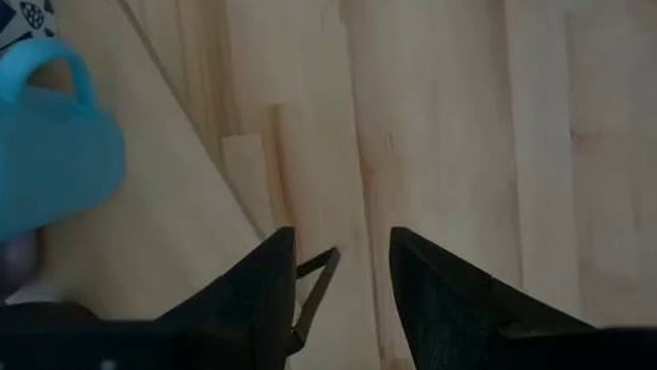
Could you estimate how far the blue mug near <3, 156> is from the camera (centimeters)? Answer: 15.9
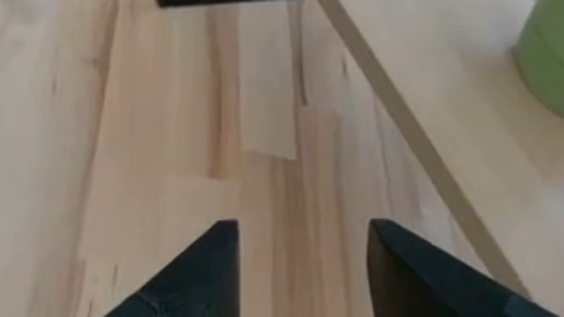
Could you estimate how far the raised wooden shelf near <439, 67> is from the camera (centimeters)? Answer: 28.1
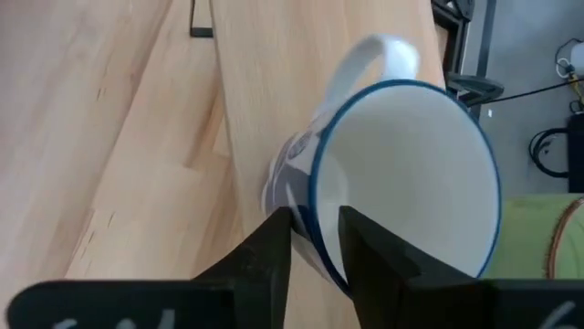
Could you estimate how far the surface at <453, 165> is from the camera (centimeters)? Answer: 13.6
